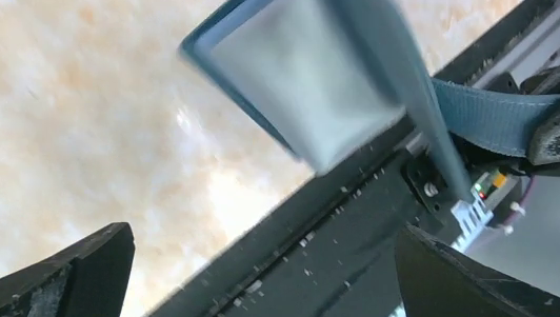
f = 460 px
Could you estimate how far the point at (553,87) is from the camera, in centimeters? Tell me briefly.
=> Estimated at 14.2 cm.
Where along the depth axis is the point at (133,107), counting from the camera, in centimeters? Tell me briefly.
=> 34.6 cm.
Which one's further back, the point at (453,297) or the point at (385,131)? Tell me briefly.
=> Farther: the point at (385,131)
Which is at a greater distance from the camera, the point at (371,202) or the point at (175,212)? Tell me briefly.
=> the point at (371,202)
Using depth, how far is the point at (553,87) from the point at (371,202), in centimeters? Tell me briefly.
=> Close to 30.2 cm.
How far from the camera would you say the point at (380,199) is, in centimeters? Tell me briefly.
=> Maybe 44.2 cm.
